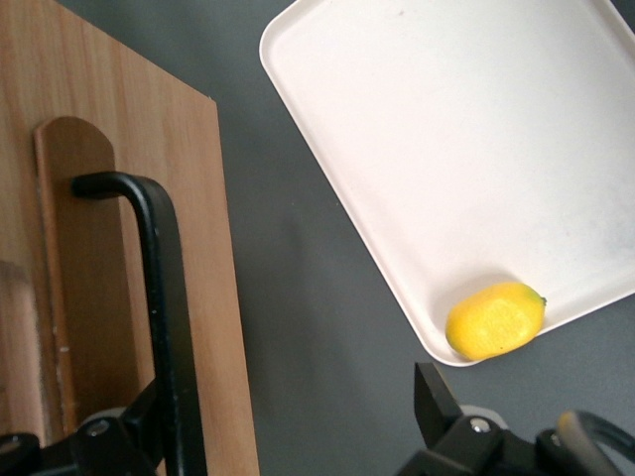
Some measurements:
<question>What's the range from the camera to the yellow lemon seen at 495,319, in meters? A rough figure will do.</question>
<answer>0.31 m, roughly.</answer>
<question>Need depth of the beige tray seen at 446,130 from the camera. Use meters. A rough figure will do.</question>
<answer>It's about 0.35 m away.</answer>
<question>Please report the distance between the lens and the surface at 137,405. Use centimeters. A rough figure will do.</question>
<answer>Roughly 11 cm from the viewpoint.</answer>
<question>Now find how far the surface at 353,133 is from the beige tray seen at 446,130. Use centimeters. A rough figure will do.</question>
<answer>Close to 9 cm.</answer>
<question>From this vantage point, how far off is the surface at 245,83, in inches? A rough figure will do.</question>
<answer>That's 16 in.</answer>
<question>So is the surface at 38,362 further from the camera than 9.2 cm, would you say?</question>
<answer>yep</answer>
